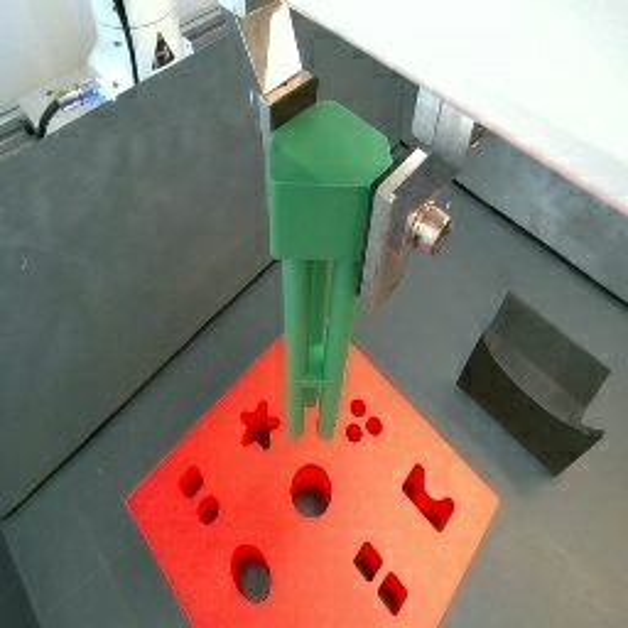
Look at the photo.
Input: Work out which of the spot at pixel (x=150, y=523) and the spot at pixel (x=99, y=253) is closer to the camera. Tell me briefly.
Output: Should be the spot at pixel (x=150, y=523).
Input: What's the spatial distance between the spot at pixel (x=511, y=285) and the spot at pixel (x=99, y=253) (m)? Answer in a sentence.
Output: I'd say 0.497 metres.
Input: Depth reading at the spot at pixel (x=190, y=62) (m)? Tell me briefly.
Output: 0.435 metres from the camera.
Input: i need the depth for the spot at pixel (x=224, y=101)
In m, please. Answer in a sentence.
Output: Its depth is about 0.458 metres.
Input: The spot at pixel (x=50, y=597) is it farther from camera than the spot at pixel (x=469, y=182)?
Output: no
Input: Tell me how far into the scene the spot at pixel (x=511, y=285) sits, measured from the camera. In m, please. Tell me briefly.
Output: Maybe 0.505 metres.
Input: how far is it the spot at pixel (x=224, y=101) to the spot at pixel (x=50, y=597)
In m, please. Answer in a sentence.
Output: It comes to 0.416 metres.
